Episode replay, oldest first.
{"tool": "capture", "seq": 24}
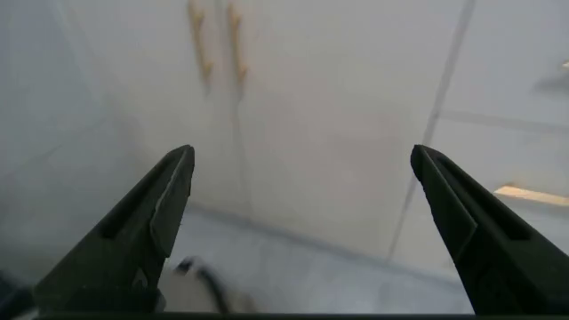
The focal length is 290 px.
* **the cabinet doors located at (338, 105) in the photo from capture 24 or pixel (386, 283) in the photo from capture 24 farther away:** pixel (386, 283) in the photo from capture 24
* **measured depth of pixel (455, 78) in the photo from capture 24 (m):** 0.47
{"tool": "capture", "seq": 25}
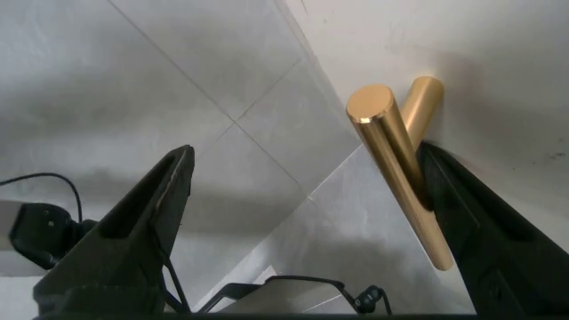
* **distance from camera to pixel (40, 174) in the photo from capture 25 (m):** 0.53
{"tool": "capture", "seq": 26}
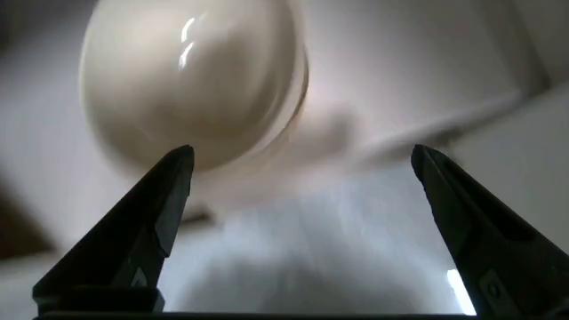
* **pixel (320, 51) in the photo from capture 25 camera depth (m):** 0.56
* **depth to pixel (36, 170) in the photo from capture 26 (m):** 0.27
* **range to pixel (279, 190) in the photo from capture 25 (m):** 0.85
